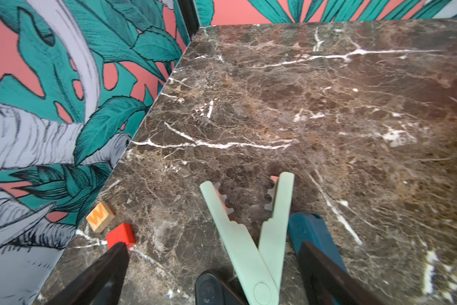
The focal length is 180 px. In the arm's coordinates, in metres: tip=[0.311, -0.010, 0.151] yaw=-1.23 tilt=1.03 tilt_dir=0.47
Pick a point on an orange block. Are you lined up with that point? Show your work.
Orange block: pixel (100, 217)
Spot straight below the gripper: (233, 258)
Gap right in the picture ~ -0.198 m
Gap up in the picture ~ 0.052 m
Picture right, in the arm's axes = (cos(yaw), sin(yaw)) = (cos(-1.23), sin(-1.23)) = (0.334, -0.942)
Picture up, in the arm's axes = (-sin(yaw), cos(yaw)) = (0.942, 0.334)
Move = gap right * picture right + gap up * picture up = -0.198 * (0.334, -0.942) + 0.052 * (0.942, 0.334) = (-0.017, 0.204) m
New position = tip + move = (0.311, -0.010) + (-0.017, 0.204) = (0.294, 0.194) m
Distance to move = sqrt((-0.017)**2 + 0.204**2) = 0.205 m
Lined up (within 0.02 m)? 0.205 >= 0.02, so no
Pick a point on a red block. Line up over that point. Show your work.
Red block: pixel (121, 235)
Spot straight below the gripper: (233, 258)
Gap right in the picture ~ -0.154 m
Gap up in the picture ~ 0.028 m
Picture right, in the arm's axes = (cos(yaw), sin(yaw)) = (cos(-1.23), sin(-1.23)) = (0.334, -0.942)
Picture up, in the arm's axes = (-sin(yaw), cos(yaw)) = (0.942, 0.334)
Move = gap right * picture right + gap up * picture up = -0.154 * (0.334, -0.942) + 0.028 * (0.942, 0.334) = (-0.025, 0.154) m
New position = tip + move = (0.311, -0.010) + (-0.025, 0.154) = (0.286, 0.144) m
Distance to move = sqrt((-0.025)**2 + 0.154**2) = 0.156 m
Lined up already (within 0.02 m)? 0.156 >= 0.02, so no
